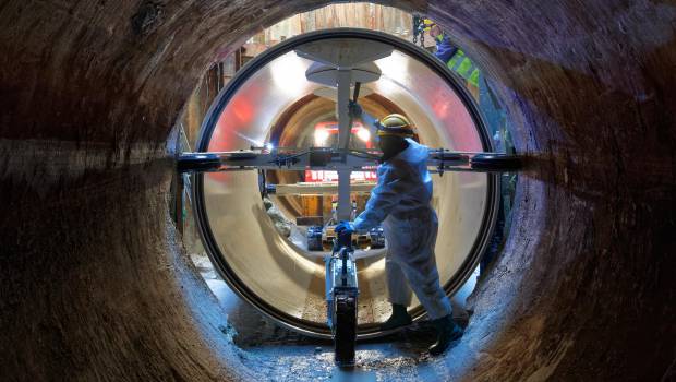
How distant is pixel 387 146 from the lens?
3445 mm

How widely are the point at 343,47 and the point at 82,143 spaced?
228cm

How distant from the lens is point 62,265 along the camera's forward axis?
57.6 inches

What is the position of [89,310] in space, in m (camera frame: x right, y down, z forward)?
(-0.76, 0.37, 1.58)

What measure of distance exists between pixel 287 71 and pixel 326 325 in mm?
2056

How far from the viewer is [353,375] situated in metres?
3.07

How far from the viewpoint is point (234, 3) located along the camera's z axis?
220cm

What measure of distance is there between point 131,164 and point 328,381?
169 cm

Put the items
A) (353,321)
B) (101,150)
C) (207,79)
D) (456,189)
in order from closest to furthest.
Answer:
(101,150), (353,321), (456,189), (207,79)

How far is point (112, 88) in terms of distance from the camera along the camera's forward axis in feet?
5.71

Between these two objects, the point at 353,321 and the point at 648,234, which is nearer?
the point at 648,234

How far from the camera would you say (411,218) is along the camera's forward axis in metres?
3.35

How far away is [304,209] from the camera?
8.05 meters

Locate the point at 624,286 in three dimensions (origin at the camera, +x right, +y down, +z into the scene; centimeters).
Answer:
(87, 29, 157)

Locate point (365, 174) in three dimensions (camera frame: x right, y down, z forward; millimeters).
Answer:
(418, -254, 7773)

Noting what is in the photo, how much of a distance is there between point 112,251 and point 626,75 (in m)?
1.77

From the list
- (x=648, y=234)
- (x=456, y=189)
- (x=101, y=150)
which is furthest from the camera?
(x=456, y=189)

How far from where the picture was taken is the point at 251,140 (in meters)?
4.55

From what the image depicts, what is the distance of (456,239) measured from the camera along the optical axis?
3.79 meters

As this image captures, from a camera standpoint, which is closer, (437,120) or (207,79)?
(437,120)

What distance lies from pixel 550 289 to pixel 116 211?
1773 millimetres

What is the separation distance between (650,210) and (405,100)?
387 cm

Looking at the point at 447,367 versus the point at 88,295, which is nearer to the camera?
the point at 88,295
